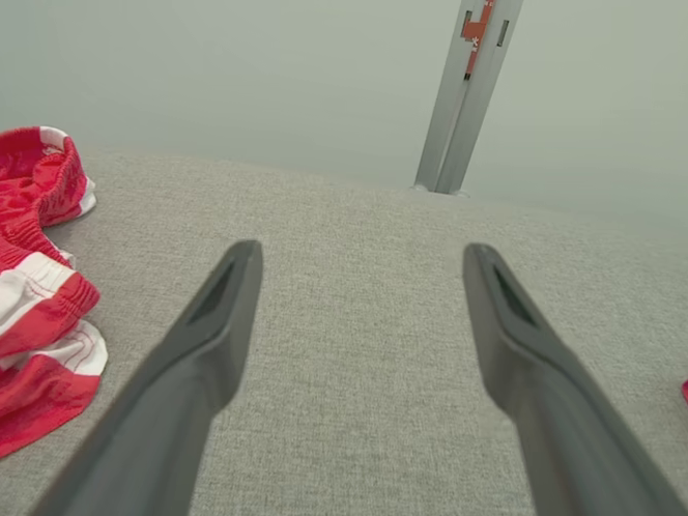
Q: Compared with the point at (345, 378), is the point at (667, 263) farther from the camera? (yes/no)
A: Yes
Q: What distance is the point at (535, 16) from the camera at in cm?
A: Roughly 65.6 cm
Q: how far away is the point at (399, 510) from the camera in this shot
Give it in cm.
A: Roughly 20.8 cm
Q: Does the point at (336, 254) lie farther from the camera than the point at (84, 113)? (yes/no)
A: No
Q: I'd like the distance from the camera to the point at (556, 292). Give it in cm.
A: Roughly 34.8 cm
Q: I need the actual distance from the point at (336, 254) to the point at (345, 378), not the on-screen one. Give it in cm.
A: Roughly 10.8 cm
Q: Between the point at (667, 263) and the point at (399, 510), how far is it in cm?
A: Roughly 34.6 cm
